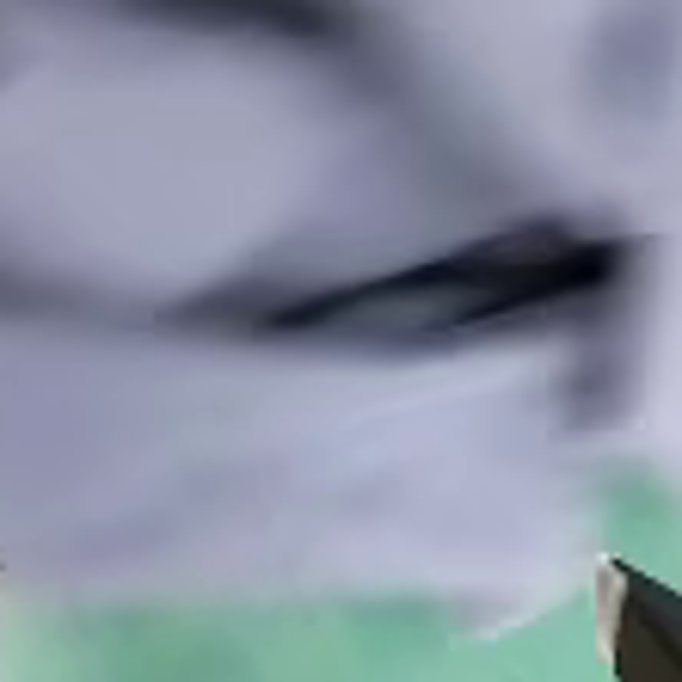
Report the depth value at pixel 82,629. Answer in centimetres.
34.1 cm
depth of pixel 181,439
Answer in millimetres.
327 mm
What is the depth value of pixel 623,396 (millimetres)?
346 mm
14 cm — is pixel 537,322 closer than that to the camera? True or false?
False
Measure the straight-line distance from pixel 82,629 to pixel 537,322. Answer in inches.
5.0 in
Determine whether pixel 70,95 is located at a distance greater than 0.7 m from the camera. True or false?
False
